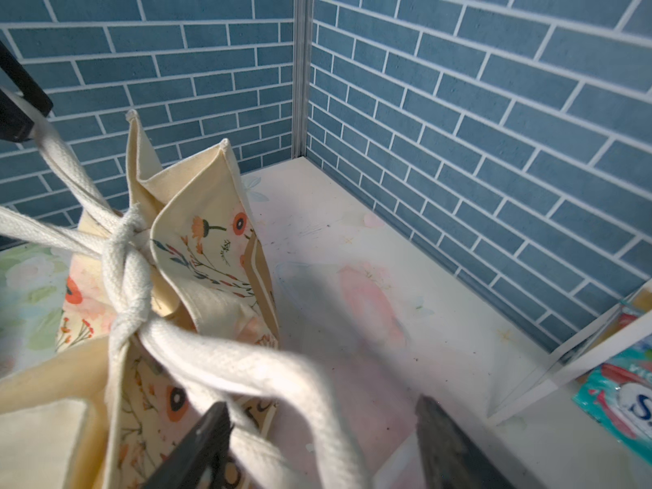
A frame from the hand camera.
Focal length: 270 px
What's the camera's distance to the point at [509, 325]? Its depth is about 50.5 centimetres.
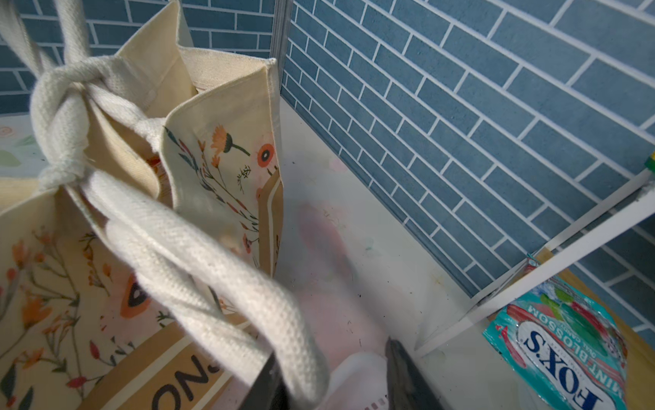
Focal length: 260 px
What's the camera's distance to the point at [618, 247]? Its depth is about 34.4 centimetres.
